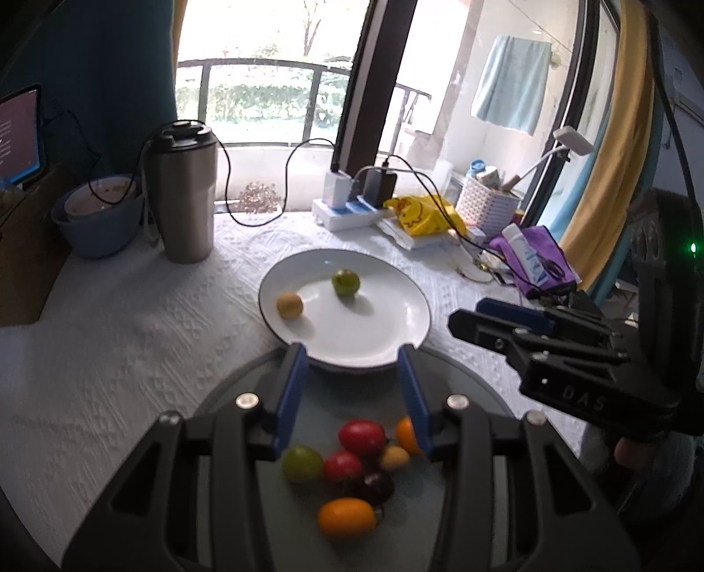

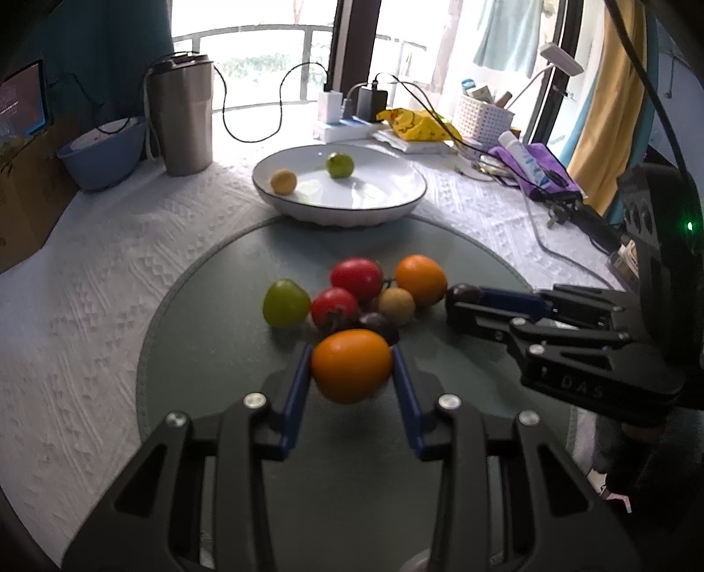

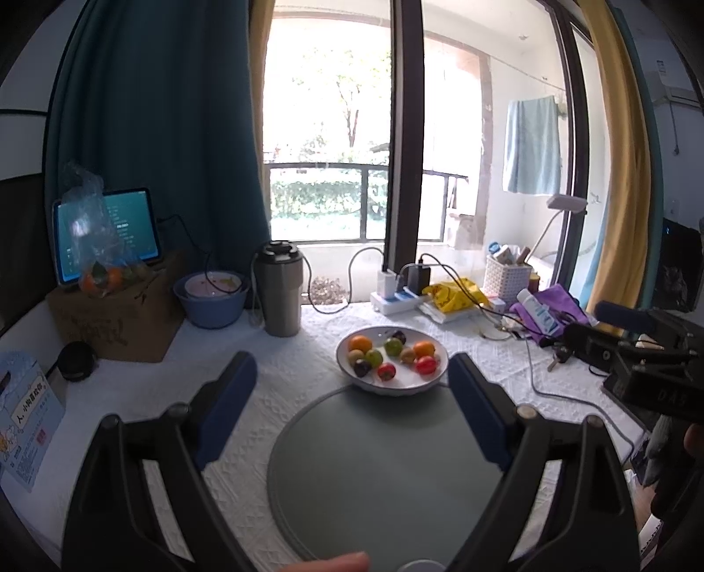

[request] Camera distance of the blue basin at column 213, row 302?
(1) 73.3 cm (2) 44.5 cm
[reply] (2) 44.5 cm
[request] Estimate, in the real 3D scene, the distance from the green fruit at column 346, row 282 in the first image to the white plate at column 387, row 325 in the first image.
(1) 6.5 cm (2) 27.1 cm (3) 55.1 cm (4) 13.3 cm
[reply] (1) 6.5 cm
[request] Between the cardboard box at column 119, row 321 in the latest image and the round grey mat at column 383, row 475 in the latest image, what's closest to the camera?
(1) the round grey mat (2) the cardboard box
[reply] (1) the round grey mat
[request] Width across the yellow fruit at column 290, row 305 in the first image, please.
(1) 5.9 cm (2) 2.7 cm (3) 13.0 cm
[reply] (2) 2.7 cm
